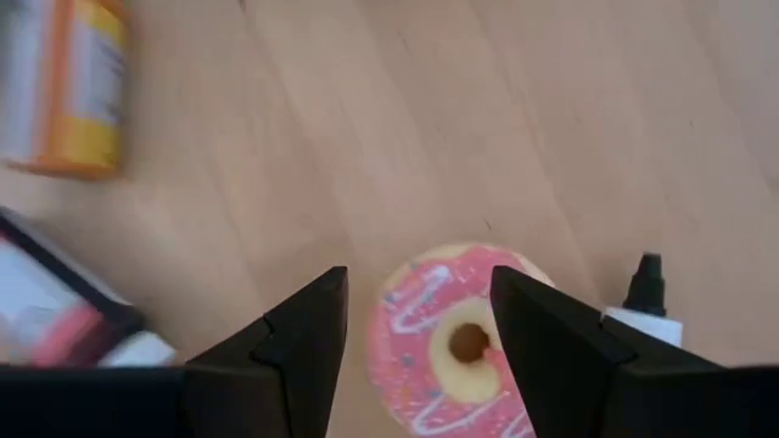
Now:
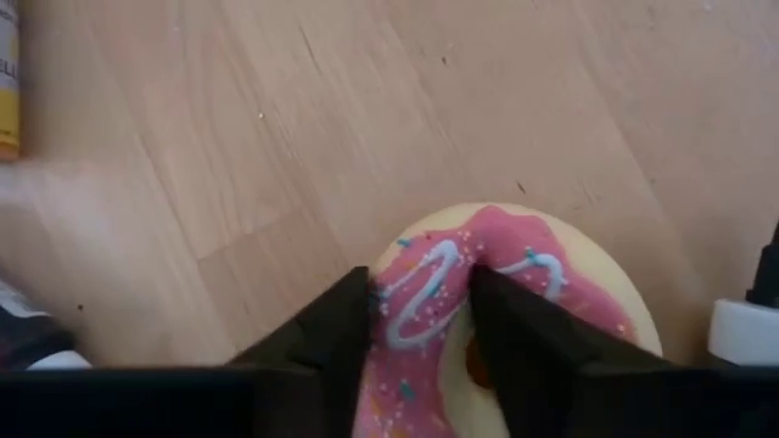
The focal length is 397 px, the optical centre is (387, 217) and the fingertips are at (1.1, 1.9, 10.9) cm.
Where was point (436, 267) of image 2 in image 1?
[432, 282]
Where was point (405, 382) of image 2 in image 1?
[408, 355]
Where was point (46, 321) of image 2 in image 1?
[130, 309]
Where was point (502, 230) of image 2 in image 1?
[485, 261]
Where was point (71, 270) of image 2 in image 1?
[145, 268]
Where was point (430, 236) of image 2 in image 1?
[431, 262]
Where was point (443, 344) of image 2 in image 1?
[432, 332]
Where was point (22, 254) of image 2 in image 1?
[104, 253]
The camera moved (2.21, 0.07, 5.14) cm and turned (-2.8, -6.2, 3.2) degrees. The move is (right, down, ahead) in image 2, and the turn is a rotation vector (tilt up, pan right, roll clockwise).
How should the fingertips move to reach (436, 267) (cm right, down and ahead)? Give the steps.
Same point in image 1: (432, 282)
Lens distortion: small
Without the rotation = (432, 282) rotated by (2.8, 6.2, -3.2) degrees = (479, 259)
Shift in x = 479 − 436 = 43 px
Pixels from centre = 479 − 387 = 92 px
Depth = (focal length × move right − pixels from centre × move ahead) ÷ shift = (397 × 2.21 − 92 × 5.14) ÷ 43 = (877.37 − 472.88) ÷ 43 = 404.49 ÷ 43 = 9.4 cm
Right of the camera = (x − centre x) × depth ÷ focal length = (436 − 387) × 9.4 ÷ 397 = 1.2 cm
Down from the camera = (y − centre y) × depth ÷ focal length = (267 − 217) × 9.4 ÷ 397 = 1.2 cm
Offset = (right, down, depth) − fingertips = (1.2, 1.2, 9.4) − (1.1, 1.9, 10.9) = (0.1, -0.7, -1.5) cm
Between the fingers? maybe
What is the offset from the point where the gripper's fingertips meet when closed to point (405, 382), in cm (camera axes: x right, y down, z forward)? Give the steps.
Same point in image 1: (408, 355)
Lens distortion: small
Without the rotation = (408, 355) rotated by (2.8, 6.2, -3.2) degrees = (458, 333)
Shift in x = 458 − 405 = 53 px
Pixels from centre = 458 − 387 = 71 px
Depth = (focal length × move right − pixels from centre × move ahead) ÷ shift = (397 × 2.21 − 71 × 5.14) ÷ 53 = (877.37 − 364.94) ÷ 53 = 512.43 ÷ 53 = 9.7 cm
Right of the camera = (x − centre x) × depth ÷ focal length = (405 − 387) × 9.7 ÷ 397 = 0.4 cm
Down from the camera = (y − centre y) × depth ÷ focal length = (382 − 217) × 9.7 ÷ 397 = 4.0 cm
Offset = (right, down, depth) − fingertips = (0.4, 4.0, 9.7) − (1.1, 1.9, 10.9) = (-0.7, 2.1, -1.2) cm
Between the fingers? maybe
